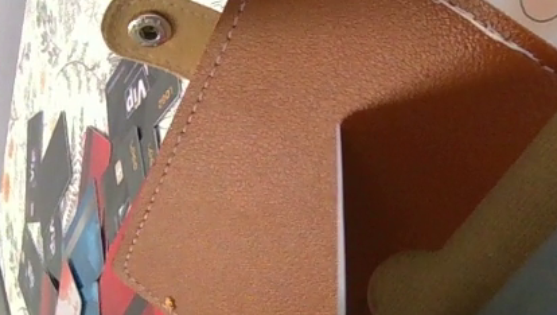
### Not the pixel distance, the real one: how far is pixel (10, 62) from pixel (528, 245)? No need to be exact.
around 24in

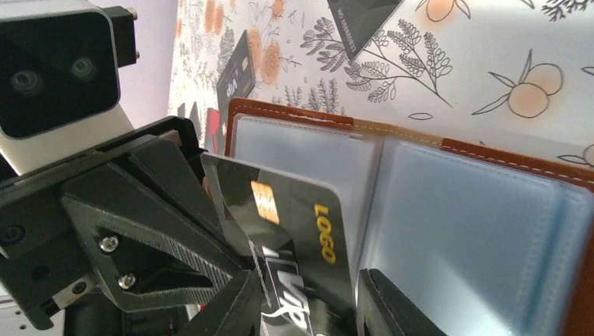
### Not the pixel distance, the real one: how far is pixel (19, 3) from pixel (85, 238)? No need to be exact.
around 3in

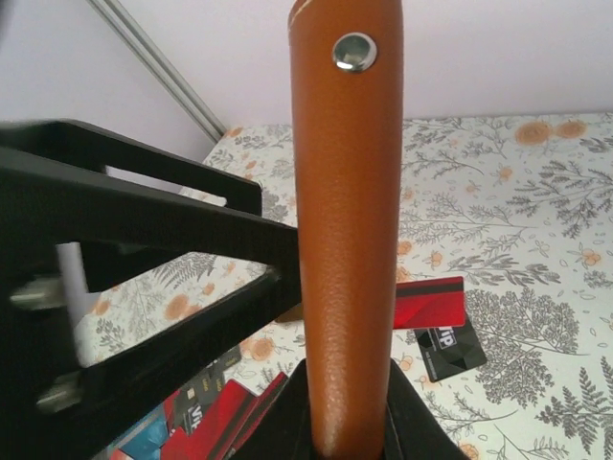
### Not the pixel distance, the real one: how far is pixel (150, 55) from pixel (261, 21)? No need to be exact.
around 11in

